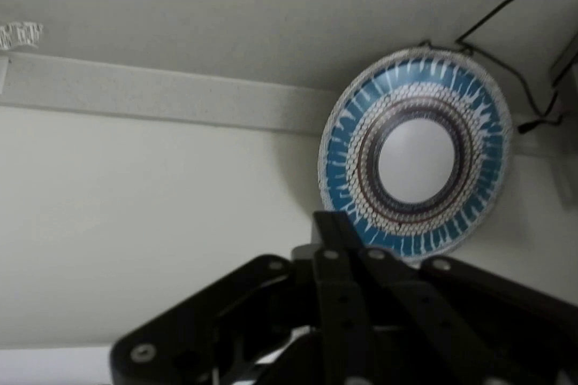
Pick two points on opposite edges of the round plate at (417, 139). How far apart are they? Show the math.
Actual size ~ 31.8 cm
Edges: (331, 113), (500, 187)
Apparent size = sqrt((500 - 331)**2 + (187 - 113)**2) = 184 px
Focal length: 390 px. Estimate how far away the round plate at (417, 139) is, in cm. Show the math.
Depth = focal length * actual size / apparent size = 390 * 31.8 / 184 = 67.4 cm
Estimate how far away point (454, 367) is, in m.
0.075
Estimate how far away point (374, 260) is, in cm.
12.6
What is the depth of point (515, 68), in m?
0.678
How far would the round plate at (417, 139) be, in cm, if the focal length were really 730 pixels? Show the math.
Depth = focal length * actual size / apparent size = 730 * 31.8 / 184 = 126.2 cm
